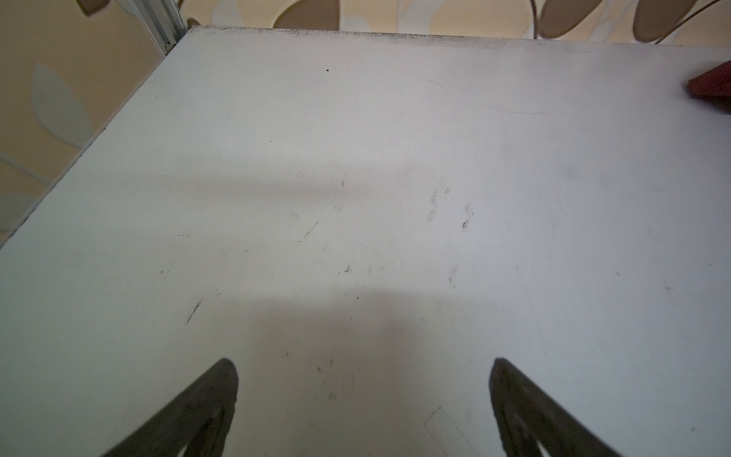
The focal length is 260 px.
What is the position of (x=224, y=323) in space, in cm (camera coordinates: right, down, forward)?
(-8.1, 5.2, 14.7)

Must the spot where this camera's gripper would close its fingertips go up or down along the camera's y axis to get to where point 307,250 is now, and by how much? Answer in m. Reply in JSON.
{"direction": "up", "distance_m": 0.037}

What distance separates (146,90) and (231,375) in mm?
304

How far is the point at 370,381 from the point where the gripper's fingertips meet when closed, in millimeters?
46

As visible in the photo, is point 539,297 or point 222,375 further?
point 539,297

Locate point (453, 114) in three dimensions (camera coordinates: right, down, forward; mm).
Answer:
(85, -101, 245)

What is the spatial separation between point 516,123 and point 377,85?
14.1 centimetres

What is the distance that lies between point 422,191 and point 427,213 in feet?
0.064

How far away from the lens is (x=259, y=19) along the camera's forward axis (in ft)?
1.148

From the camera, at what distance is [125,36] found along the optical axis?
314mm

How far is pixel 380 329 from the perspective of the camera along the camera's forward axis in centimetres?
14.6

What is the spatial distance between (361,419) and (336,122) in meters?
0.213

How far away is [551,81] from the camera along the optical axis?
0.907 feet

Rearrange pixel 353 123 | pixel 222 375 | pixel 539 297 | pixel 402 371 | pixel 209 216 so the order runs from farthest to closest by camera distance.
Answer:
1. pixel 353 123
2. pixel 209 216
3. pixel 539 297
4. pixel 402 371
5. pixel 222 375

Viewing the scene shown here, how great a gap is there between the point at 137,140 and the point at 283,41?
196mm

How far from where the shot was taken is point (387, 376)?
0.440 ft

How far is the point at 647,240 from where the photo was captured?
0.177 metres

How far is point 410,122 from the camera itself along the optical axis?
0.238 m

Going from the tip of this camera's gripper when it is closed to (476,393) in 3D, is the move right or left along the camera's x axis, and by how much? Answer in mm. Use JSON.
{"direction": "right", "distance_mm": 58}

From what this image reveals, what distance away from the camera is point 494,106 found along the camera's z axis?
252mm

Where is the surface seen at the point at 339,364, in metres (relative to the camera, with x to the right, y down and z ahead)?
(-0.014, 0.069, 0.137)

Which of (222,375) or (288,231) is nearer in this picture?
(222,375)

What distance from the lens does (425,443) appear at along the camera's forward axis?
0.120 meters

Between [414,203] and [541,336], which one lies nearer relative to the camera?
[541,336]

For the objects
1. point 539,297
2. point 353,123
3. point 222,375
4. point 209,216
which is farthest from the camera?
point 353,123

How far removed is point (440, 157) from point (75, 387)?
263mm

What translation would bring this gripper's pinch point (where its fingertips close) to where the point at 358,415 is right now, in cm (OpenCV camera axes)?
(-0.2, 3.6, 3.2)
